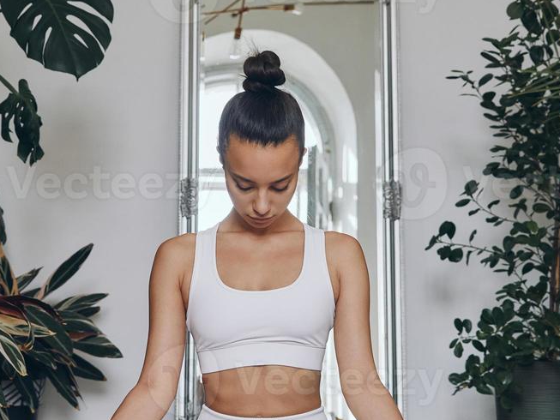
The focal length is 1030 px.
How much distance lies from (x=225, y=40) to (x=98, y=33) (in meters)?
0.80

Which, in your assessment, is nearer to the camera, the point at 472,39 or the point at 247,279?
the point at 247,279

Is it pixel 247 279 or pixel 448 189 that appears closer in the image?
pixel 247 279

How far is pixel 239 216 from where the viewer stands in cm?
198

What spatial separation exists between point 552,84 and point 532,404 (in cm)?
97

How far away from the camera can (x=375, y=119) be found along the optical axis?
12.3 ft

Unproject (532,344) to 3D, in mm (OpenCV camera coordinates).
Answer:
(757, 404, 3140)

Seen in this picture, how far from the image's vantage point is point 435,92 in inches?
150

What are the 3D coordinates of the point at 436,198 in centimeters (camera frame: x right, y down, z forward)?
(56, -4, 375)

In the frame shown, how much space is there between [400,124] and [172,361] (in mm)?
2063

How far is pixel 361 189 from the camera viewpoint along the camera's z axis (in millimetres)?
3716

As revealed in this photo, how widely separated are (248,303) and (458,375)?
4.82 ft

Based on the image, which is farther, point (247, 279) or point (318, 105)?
point (318, 105)

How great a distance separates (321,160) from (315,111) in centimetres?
18

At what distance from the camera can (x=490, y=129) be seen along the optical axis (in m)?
3.78

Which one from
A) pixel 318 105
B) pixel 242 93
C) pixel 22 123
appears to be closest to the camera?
pixel 242 93

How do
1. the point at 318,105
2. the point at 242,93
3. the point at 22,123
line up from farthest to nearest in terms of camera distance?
the point at 318,105 → the point at 22,123 → the point at 242,93

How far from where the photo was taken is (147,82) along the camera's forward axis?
3.75 meters

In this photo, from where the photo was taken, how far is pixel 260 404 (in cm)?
189

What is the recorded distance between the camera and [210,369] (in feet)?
6.30

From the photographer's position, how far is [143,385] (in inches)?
70.4

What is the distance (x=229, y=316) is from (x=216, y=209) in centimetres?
179

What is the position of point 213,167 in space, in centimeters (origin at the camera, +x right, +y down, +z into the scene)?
(-24, -15, 368)
